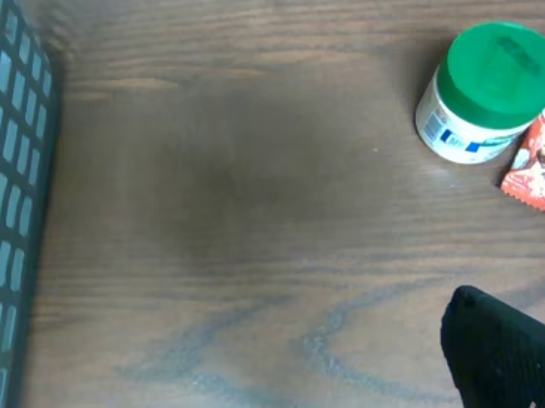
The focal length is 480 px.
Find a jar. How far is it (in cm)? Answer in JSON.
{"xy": [496, 80], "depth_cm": 28.8}
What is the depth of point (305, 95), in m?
0.394
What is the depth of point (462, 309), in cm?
9.0
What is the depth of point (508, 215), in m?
0.335
